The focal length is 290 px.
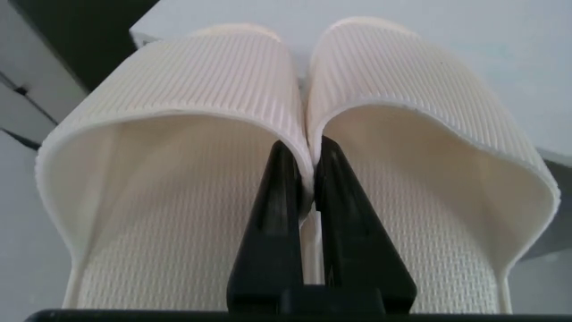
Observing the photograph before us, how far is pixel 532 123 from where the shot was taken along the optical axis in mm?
256

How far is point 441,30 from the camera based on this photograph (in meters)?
0.348

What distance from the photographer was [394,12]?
376 mm

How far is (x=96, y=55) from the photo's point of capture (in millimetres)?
488

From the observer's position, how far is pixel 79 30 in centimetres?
45.8

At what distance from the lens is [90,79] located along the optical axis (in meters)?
0.488
